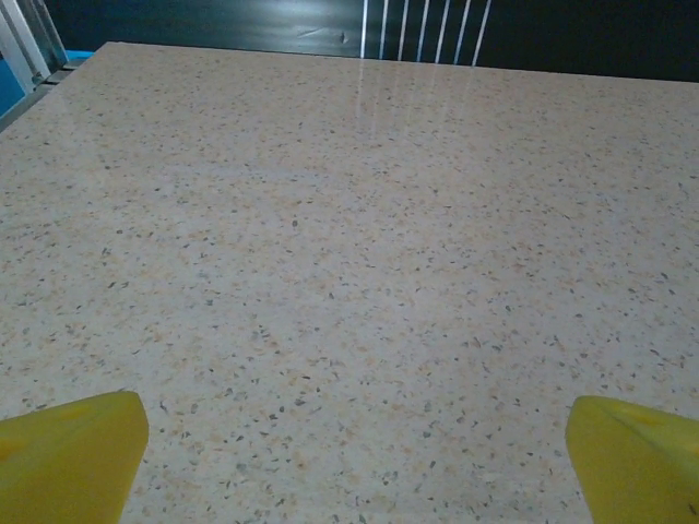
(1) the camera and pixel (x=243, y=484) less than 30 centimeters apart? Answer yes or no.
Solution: yes
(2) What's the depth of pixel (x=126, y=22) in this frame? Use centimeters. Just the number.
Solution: 41.4
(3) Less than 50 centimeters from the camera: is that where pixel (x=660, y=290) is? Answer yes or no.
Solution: yes
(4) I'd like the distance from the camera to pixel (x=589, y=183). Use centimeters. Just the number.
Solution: 29.3
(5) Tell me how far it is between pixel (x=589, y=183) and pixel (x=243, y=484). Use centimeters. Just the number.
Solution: 28.3
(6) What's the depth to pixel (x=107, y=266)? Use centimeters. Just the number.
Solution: 22.4
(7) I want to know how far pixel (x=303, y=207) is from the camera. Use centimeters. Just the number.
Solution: 26.3
